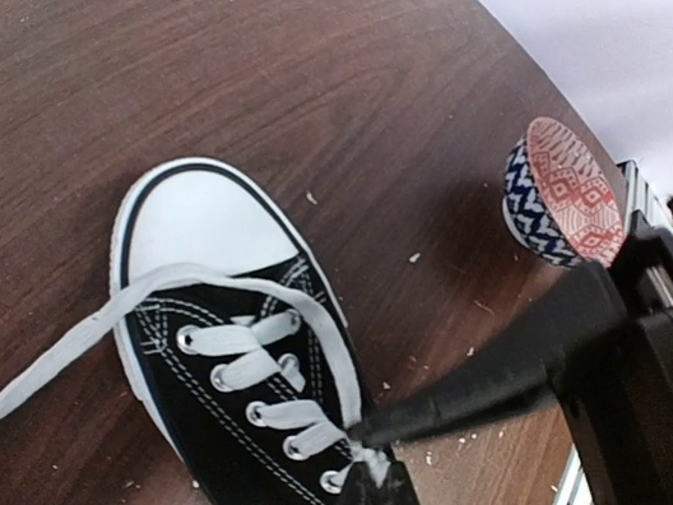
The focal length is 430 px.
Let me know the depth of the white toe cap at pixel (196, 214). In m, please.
It's 0.151 m away.

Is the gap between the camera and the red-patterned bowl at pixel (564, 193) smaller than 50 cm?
yes

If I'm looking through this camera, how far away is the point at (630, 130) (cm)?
It's 47.3 cm away.

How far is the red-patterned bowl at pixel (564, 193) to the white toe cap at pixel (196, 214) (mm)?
Close to 289 mm.

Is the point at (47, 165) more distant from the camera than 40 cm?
no

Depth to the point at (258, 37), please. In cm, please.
24.9 cm.

